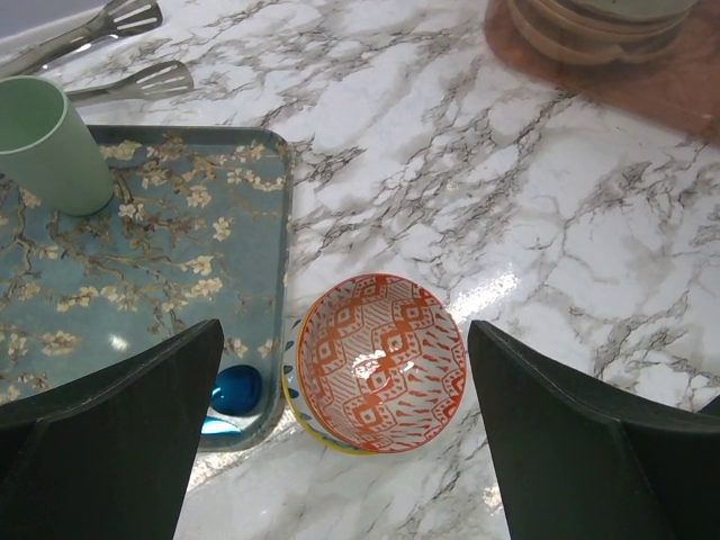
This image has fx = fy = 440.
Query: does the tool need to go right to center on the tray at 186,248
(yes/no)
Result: No
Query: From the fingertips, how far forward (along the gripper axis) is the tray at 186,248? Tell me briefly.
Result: 200 millimeters more.
